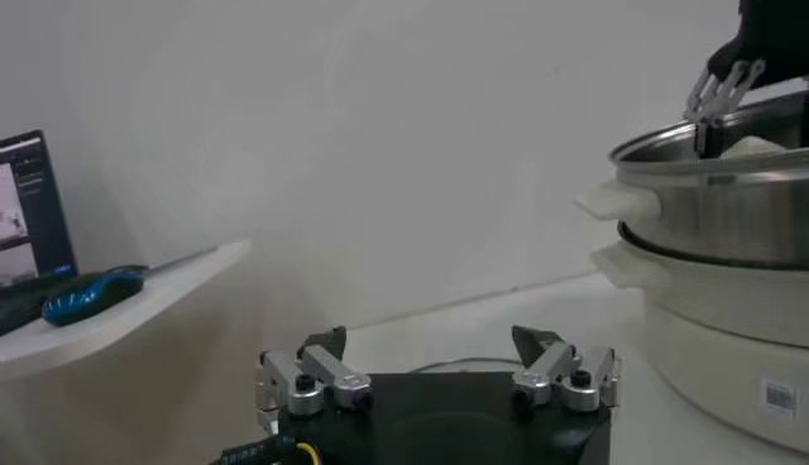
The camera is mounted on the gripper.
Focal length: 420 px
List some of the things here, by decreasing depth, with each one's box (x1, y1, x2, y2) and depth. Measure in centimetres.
1. laptop: [0, 130, 77, 288], 64.8 cm
2. blue computer mouse: [42, 267, 145, 326], 39.8 cm
3. white electric steamer pot: [576, 92, 809, 452], 27.7 cm

